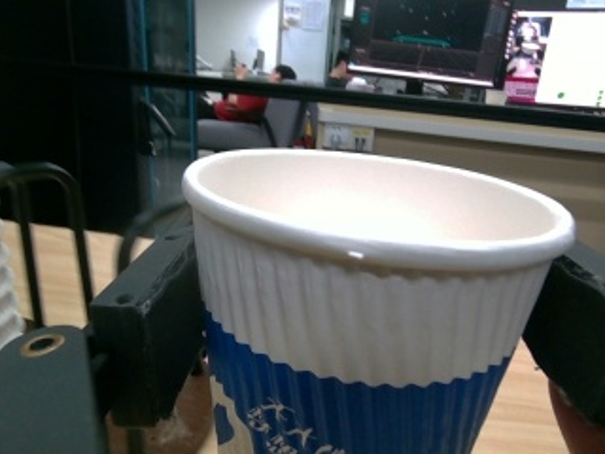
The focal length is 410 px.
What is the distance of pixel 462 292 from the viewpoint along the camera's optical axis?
5.5cm

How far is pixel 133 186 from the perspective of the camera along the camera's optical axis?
1.44m

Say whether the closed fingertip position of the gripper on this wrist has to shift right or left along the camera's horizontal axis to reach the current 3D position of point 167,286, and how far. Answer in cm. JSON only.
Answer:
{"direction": "left", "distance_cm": 3.9}

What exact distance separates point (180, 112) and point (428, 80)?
1044mm

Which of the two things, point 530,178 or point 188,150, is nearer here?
point 530,178

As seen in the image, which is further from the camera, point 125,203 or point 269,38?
point 269,38

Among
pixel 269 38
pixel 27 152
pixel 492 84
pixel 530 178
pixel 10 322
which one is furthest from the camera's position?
pixel 269 38

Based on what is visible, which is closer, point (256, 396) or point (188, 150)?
point (256, 396)

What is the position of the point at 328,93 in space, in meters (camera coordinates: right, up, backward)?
(0.065, 0.330, -1.016)

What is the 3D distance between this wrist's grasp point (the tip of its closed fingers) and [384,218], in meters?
0.02

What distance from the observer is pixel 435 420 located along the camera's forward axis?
62mm

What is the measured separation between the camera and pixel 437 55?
63.05 inches

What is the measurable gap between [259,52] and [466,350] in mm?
4581

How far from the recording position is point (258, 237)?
0.06 m

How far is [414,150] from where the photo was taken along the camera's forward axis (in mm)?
1403

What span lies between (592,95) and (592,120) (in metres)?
0.76

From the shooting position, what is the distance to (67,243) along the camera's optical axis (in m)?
0.43

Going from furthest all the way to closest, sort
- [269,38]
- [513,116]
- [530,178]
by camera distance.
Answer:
[269,38]
[530,178]
[513,116]

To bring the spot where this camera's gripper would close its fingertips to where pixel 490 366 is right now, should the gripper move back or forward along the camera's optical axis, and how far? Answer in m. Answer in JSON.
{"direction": "back", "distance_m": 0.048}

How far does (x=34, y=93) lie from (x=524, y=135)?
4.828ft

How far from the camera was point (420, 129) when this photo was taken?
1.35m

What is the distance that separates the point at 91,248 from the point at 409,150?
1178 millimetres

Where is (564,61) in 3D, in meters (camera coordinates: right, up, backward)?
(1.014, 0.641, -1.523)

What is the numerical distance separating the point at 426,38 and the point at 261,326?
177.2cm

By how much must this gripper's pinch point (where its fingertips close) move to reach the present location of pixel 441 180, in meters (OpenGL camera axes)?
(0.024, 0.019, -0.001)

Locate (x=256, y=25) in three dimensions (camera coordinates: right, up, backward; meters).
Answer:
(-0.465, 2.049, -4.196)

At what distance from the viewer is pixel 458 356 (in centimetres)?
5.9
